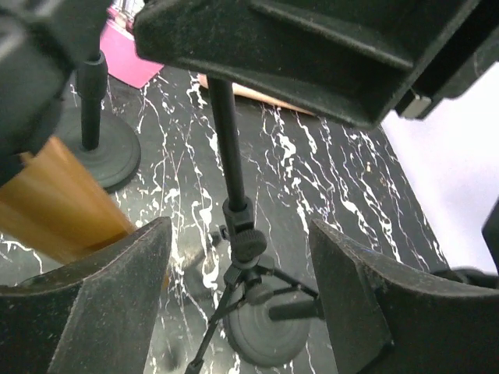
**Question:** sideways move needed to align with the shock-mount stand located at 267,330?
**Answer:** 2.9 centimetres to the right

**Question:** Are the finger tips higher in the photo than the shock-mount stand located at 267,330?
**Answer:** yes

